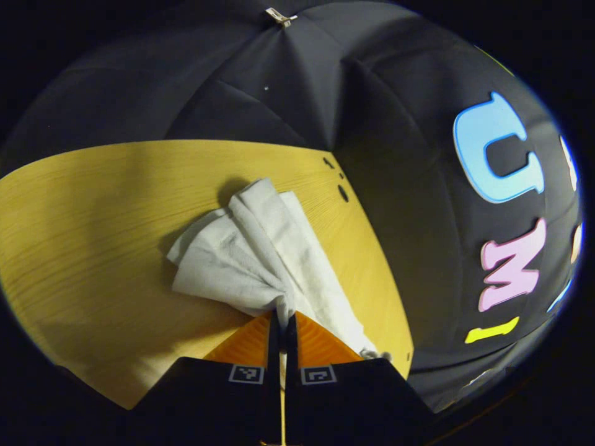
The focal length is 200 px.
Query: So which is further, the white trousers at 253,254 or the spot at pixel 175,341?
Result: the white trousers at 253,254
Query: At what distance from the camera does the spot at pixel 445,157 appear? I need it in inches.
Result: approximately 15.8 inches
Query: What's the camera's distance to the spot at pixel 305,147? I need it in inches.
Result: approximately 25.5 inches
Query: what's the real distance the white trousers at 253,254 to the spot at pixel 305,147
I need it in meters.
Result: approximately 0.596 meters
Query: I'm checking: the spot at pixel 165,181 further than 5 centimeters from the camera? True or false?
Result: true
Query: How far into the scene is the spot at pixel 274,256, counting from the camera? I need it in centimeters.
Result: approximately 16.4 centimeters
